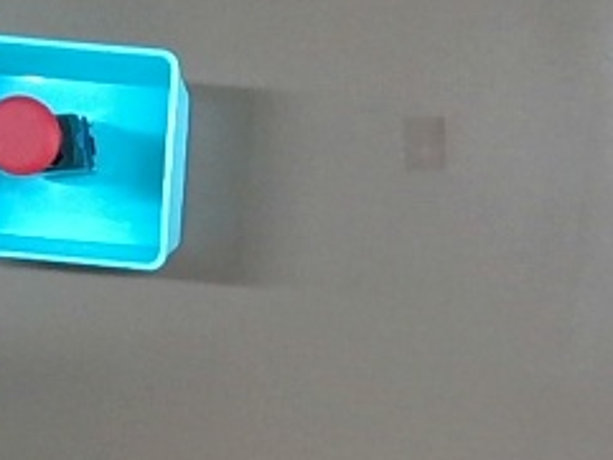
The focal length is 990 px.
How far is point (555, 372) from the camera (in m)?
0.58
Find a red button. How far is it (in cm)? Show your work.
Pixel: (19, 128)
Opposite edges: (20, 97), (20, 174)
Size in the image = 174 - 97 = 77 px
Physical size ≈ 3.6 cm
Distance = focal length × physical size / size in the image = 990 × 3.6 / 77 = 46.3 cm
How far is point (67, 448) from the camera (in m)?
0.58
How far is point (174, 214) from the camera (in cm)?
52.5
